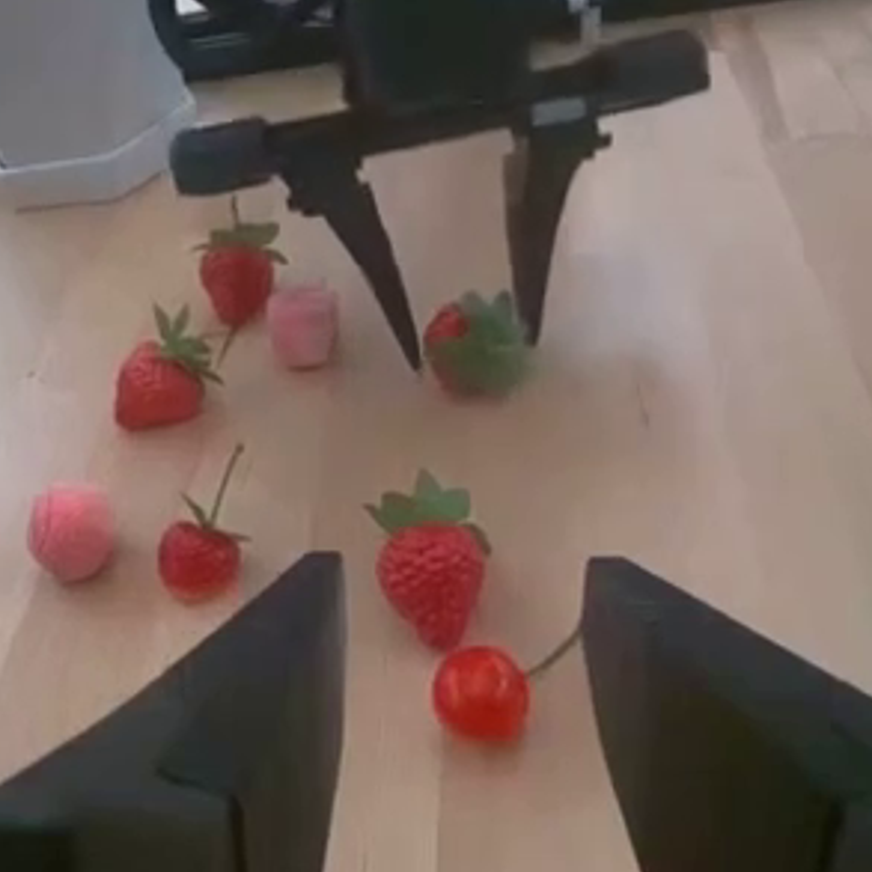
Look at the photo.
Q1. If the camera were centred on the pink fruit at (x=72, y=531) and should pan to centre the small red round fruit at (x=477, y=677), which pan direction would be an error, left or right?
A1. left

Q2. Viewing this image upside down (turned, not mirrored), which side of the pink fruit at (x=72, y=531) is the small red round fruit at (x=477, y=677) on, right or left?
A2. left

